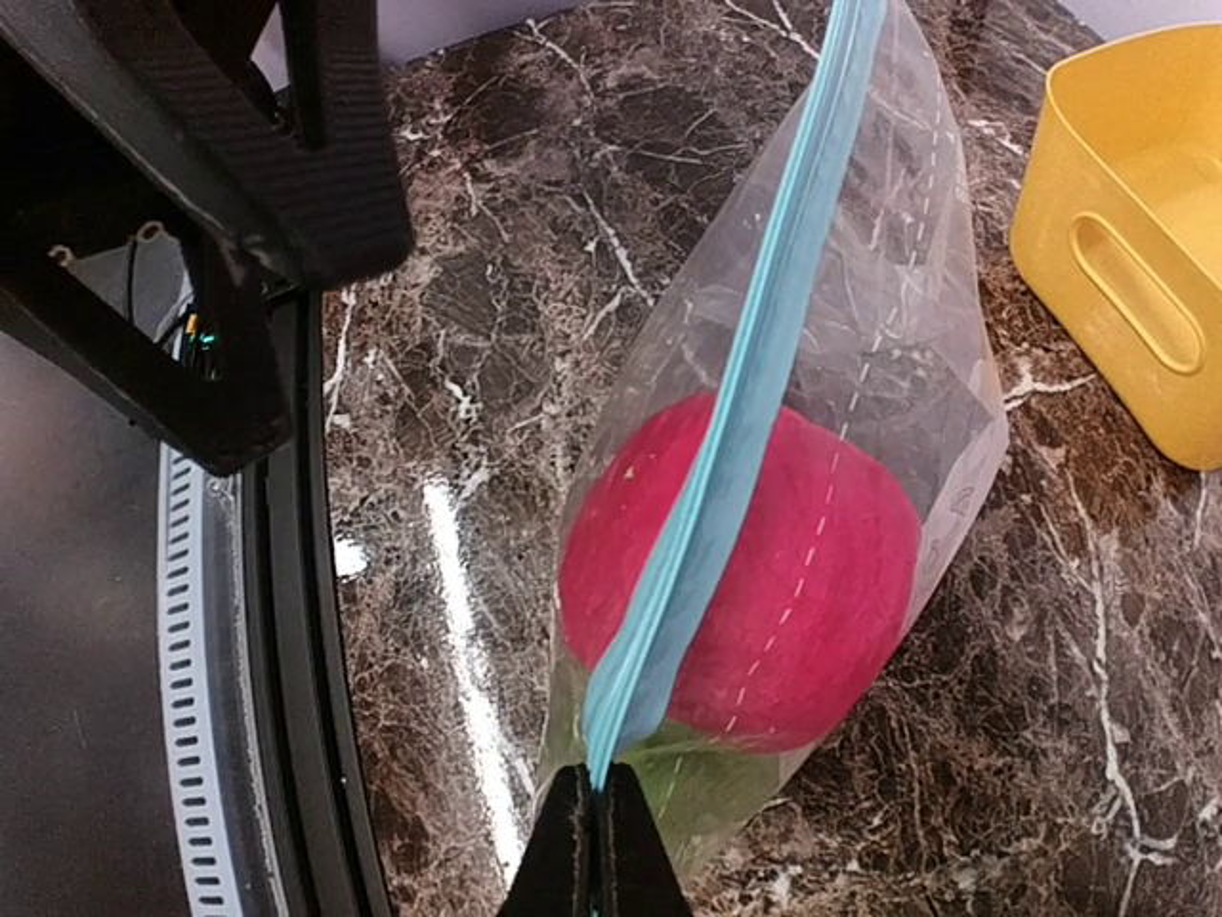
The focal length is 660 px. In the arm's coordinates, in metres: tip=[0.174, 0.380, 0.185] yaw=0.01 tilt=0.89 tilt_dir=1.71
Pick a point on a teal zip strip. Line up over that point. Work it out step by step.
Teal zip strip: at (634, 677)
Spot straight below the gripper: (662, 761)
Offset right in the image ≈ 0.009 m, after correcting for the viewing angle (in raw pixels, the point is left of the landing spot)
Offset up in the image ≈ 0.017 m
Image right, in the arm's axes = (cos(yaw), sin(yaw)) = (cos(0.01), sin(0.01)) = (1.000, 0.010)
Image up, in the arm's axes = (-sin(yaw), cos(yaw)) = (-0.010, 1.000)
Move = offset right × image right + offset up × image up = 0.009 × (1.000, 0.010) + 0.017 × (-0.010, 1.000) = (0.009, 0.017) m
Goal = tip + move = (0.174, 0.380) + (0.009, 0.017) = (0.183, 0.397) m
Distance to move = √(0.009² + 0.017²) = 0.019 m
Lined up before moving (within 0.02 m)? 0.019 < 0.02, so yes
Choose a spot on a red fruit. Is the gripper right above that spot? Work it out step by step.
Red fruit: at (804, 621)
Spot straight below the gripper: (662, 761)
Offset right in the image ≈ 0.035 m
Offset up in the image ≈ 0.027 m
Image right, in the arm's axes = (cos(yaw), sin(yaw)) = (cos(0.01), sin(0.01)) = (1.000, 0.010)
Image up, in the arm's axes = (-sin(yaw), cos(yaw)) = (-0.010, 1.000)
Move = offset right × image right + offset up × image up = 0.035 × (1.000, 0.010) + 0.027 × (-0.010, 1.000) = (0.035, 0.027) m
Goal = tip + move = (0.174, 0.380) + (0.035, 0.027) = (0.209, 0.407) m
Distance to move = √(0.035² + 0.027²) = 0.044 m
Lined up (within 0.02 m)? 0.044 ≥ 0.02, so no
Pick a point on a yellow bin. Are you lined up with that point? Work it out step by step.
Yellow bin: at (1117, 220)
Spot straight below the gripper: (662, 761)
Offset right in the image ≈ 0.213 m
Offset up in the image ≈ 0.183 m
Image right, in the arm's axes = (cos(yaw), sin(yaw)) = (cos(0.01), sin(0.01)) = (1.000, 0.010)
Image up, in the arm's axes = (-sin(yaw), cos(yaw)) = (-0.010, 1.000)
Move = offset right × image right + offset up × image up = 0.213 × (1.000, 0.010) + 0.183 × (-0.010, 1.000) = (0.211, 0.185) m
Goal = tip + move = (0.174, 0.380) + (0.211, 0.185) = (0.385, 0.565) m
Distance to move = √(0.211² + 0.185²) = 0.281 m
Lined up (within 0.02 m)? 0.281 ≥ 0.02, so no
